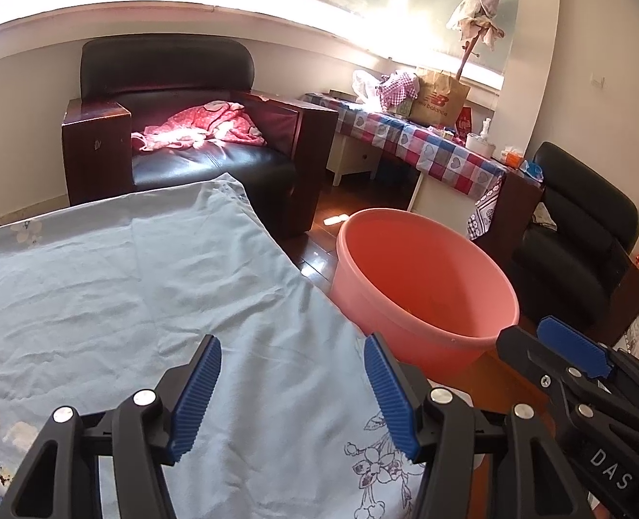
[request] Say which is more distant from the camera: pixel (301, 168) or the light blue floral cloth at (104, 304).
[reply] Of the pair pixel (301, 168) and the light blue floral cloth at (104, 304), the one farther out is pixel (301, 168).
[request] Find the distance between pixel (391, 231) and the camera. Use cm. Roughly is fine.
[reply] The range from the camera to pixel (391, 231) is 39 cm.
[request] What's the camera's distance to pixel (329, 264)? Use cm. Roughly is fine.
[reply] The estimated depth of pixel (329, 264) from the camera is 115 cm.
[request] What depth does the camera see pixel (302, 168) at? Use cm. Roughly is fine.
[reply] The camera sees pixel (302, 168) at a depth of 103 cm.
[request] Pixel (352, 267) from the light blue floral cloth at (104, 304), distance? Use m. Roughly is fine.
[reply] The Euclidean distance from pixel (352, 267) to the light blue floral cloth at (104, 304) measures 0.22 m.
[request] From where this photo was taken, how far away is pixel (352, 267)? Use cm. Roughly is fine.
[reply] The estimated depth of pixel (352, 267) from the camera is 26 cm.
